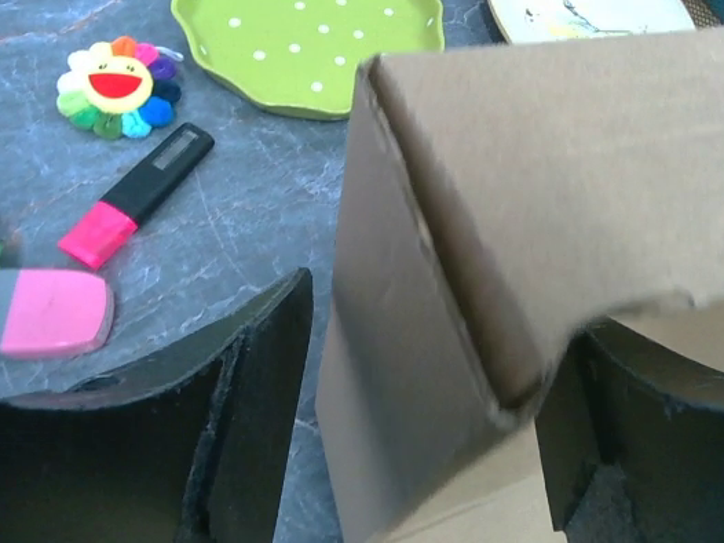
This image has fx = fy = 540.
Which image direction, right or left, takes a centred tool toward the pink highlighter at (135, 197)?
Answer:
left
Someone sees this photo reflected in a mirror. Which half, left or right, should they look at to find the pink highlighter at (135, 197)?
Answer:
right
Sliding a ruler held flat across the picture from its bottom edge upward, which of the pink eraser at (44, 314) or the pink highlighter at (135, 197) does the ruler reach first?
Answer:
the pink eraser
